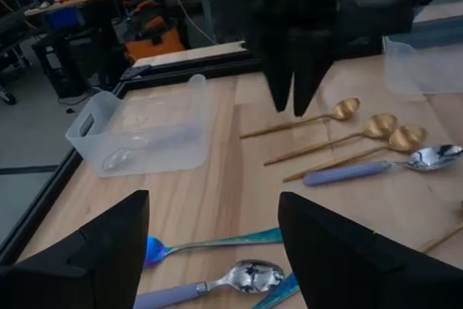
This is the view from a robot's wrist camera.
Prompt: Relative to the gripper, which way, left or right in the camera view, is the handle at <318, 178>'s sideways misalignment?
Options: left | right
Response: right

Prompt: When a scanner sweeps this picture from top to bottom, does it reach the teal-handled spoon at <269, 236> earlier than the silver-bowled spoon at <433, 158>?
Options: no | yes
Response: no

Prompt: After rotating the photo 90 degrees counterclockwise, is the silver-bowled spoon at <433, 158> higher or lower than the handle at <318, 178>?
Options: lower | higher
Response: higher

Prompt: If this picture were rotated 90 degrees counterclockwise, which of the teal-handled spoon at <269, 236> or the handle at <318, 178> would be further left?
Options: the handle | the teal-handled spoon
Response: the handle

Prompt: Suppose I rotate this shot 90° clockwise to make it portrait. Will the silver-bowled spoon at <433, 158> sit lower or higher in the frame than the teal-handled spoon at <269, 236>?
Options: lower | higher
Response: lower

